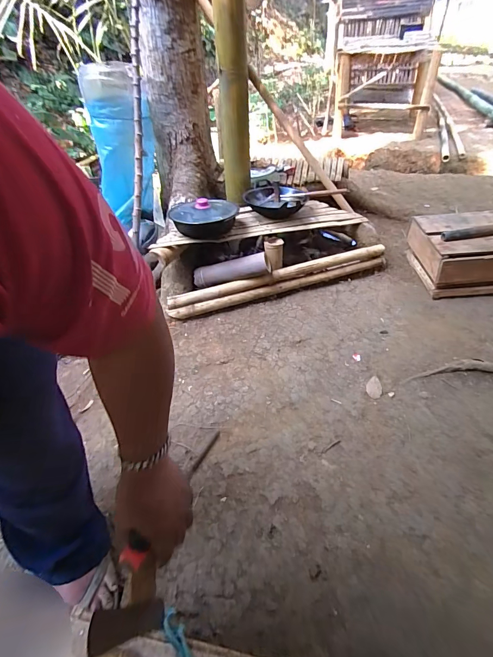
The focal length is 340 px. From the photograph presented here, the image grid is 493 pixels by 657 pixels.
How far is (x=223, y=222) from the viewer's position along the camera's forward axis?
47.15 inches

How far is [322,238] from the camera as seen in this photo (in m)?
1.606

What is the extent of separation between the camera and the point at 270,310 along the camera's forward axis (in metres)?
1.346

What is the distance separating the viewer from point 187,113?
4.563 feet

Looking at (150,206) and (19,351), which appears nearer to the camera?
(19,351)

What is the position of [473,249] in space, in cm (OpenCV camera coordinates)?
(85.3, -30.2, 120.5)

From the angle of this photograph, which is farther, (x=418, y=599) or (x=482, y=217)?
(x=482, y=217)

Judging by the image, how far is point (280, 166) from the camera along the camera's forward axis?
5.326 feet

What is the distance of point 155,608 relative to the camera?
479mm

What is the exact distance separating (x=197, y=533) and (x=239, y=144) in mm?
1383

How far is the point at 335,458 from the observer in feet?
3.004

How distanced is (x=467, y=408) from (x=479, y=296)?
567mm

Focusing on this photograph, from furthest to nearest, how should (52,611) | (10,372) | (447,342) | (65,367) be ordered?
(65,367)
(447,342)
(52,611)
(10,372)

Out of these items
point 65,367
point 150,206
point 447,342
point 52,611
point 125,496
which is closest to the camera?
point 125,496

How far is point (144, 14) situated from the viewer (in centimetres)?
119.9

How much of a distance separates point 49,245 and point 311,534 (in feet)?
2.723

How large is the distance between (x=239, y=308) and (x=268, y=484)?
66.8cm

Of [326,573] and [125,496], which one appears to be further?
[326,573]

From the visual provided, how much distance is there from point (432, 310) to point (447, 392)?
0.394 m

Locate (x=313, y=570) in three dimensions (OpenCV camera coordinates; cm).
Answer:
(14.6, 49.9, 75.7)

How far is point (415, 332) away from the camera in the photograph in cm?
121.3

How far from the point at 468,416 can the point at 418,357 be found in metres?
0.231

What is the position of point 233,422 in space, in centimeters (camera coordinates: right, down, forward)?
(-2.9, 26.4, 102.7)
